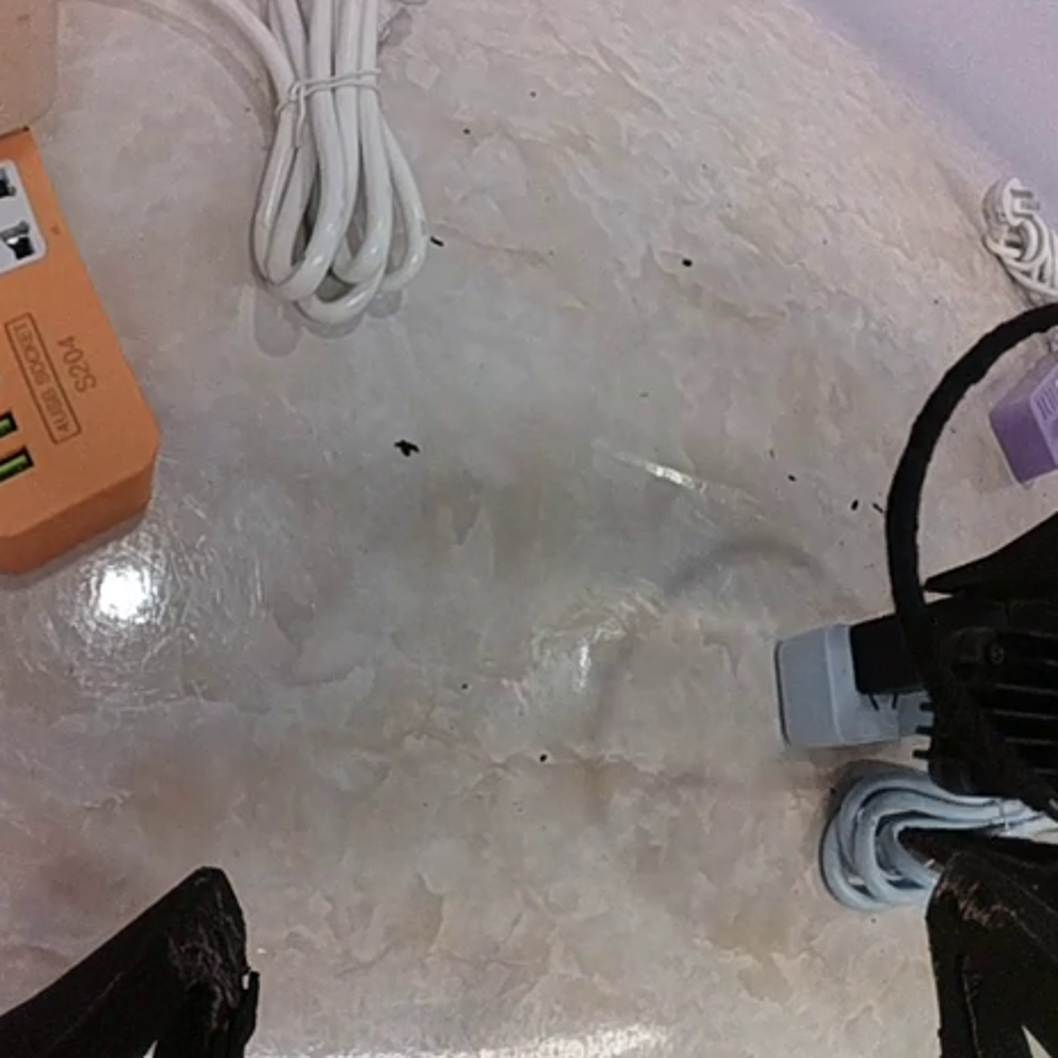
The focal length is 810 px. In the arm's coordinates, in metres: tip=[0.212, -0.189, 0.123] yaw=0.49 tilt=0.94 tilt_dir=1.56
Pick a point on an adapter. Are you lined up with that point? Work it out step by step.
Adapter: at (37, 413)
Spot straight below the gripper: (328, 847)
Offset right in the image ~ -0.084 m
Offset up in the image ~ 0.090 m
Image right, in the arm's axes = (cos(yaw), sin(yaw)) = (cos(0.49), sin(0.49)) = (0.882, 0.471)
Image up, in the arm's axes = (-sin(yaw), cos(yaw)) = (-0.471, 0.882)
Move = offset right * image right + offset up * image up = -0.084 * (0.882, 0.471) + 0.090 * (-0.471, 0.882) = (-0.116, 0.040) m
New position = tip + move = (0.212, -0.189) + (-0.116, 0.040) = (0.096, -0.149) m
Distance to move = sqrt((-0.116)**2 + 0.040**2) = 0.123 m
Lined up (within 0.02 m)? 0.123 >= 0.02, so no
